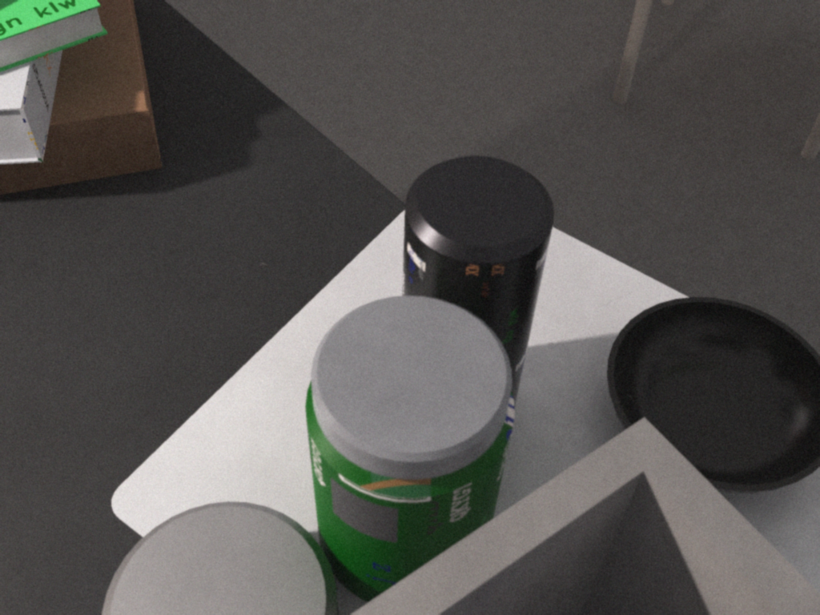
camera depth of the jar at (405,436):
29.2cm
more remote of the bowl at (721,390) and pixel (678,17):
pixel (678,17)
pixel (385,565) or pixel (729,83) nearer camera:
pixel (385,565)
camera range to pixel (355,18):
209.0cm
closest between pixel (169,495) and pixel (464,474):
pixel (464,474)
